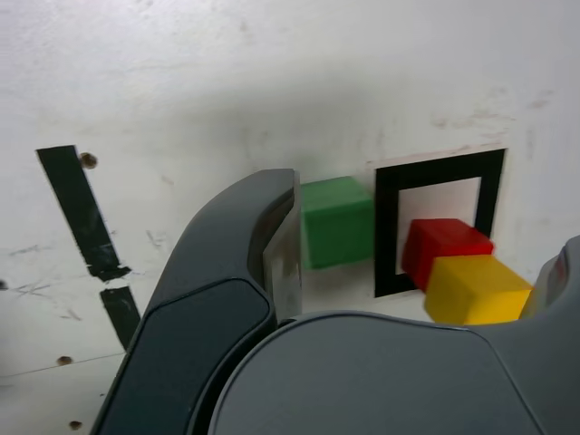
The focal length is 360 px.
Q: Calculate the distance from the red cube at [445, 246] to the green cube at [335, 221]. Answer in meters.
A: roughly 0.079 m
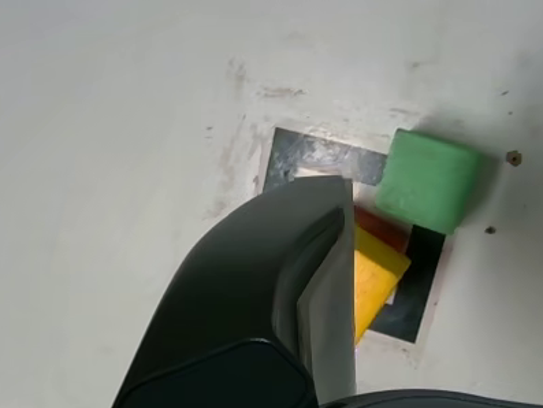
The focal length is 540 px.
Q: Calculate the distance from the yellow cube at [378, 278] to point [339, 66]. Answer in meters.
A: roughly 0.117 m
